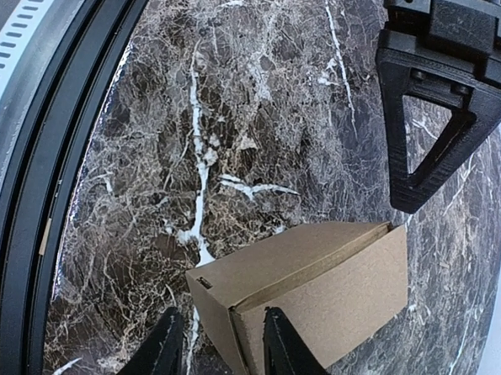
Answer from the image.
Current distance from fingertips to the box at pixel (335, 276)? I need it in cm.

5.9 cm.

